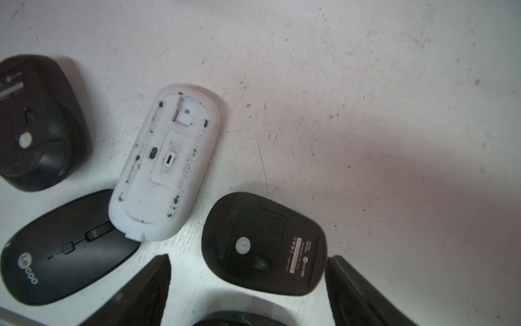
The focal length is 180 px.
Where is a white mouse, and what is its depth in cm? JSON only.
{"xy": [158, 185], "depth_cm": 13.3}
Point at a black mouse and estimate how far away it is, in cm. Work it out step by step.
Position in the image: (69, 247)
Endpoints: (46, 214), (84, 287)
Apparent span = √((84 − 46)² + (287 − 214)²) = 82 px
Real span ≈ 5.9 cm
Distance from the camera = focal length × real span ÷ apparent span = 180 × 5.9 ÷ 82 = 13.0 cm
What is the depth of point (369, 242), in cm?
16.8
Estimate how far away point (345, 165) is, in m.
0.171
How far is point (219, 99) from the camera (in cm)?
16.6
